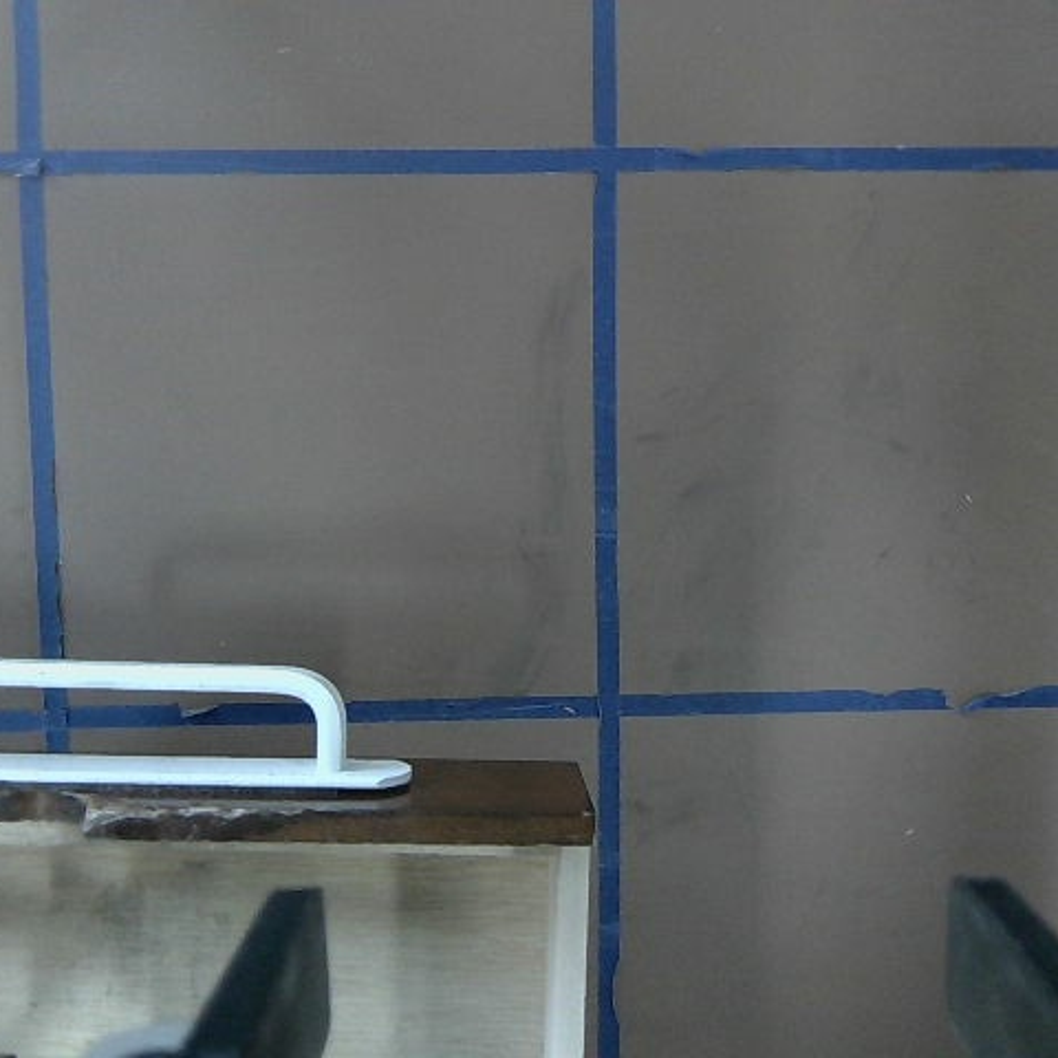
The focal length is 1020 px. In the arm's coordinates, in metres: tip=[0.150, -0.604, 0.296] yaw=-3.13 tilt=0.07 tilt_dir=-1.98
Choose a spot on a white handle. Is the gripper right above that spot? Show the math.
White handle: pixel (89, 671)
Spot straight below the gripper: (565, 637)
Offset right in the picture: about -0.150 m
Offset up in the picture: about 0.014 m (measured in the arm's xy plane; from this camera angle, the point appears below the landing spot)
Picture right, in the arm's axes = (cos(yaw), sin(yaw)) = (cos(-3.13), sin(-3.13)) = (-1.000, -0.012)
Picture up, in the arm's axes = (-sin(yaw), cos(yaw)) = (0.012, -1.000)
Move = offset right * picture right + offset up * picture up = -0.150 * (-1.000, -0.012) + 0.014 * (0.012, -1.000) = (0.150, -0.012) m
New position = tip + move = (0.150, -0.604) + (0.150, -0.012) = (0.300, -0.616) m
Distance to move = sqrt(0.150^2 + (-0.012)^2) = 0.150 m
Lined up (within 0.02 m)? 0.150 >= 0.02, so no
